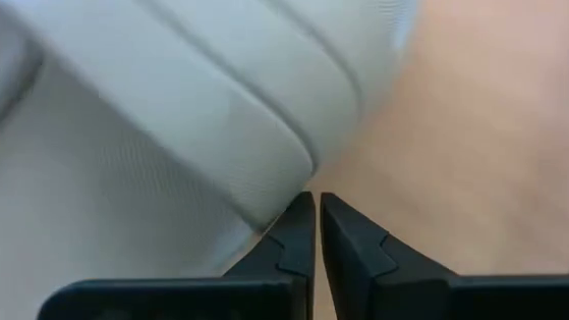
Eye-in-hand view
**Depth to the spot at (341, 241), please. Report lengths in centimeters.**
7.9 cm.

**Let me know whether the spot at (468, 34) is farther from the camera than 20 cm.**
no

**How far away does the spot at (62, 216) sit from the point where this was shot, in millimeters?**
About 115 mm.

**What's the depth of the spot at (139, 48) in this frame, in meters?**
It's 0.081 m away.

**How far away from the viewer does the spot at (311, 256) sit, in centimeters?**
Depth: 6.7 cm.

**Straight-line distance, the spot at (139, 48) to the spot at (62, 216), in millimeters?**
Just about 70 mm.

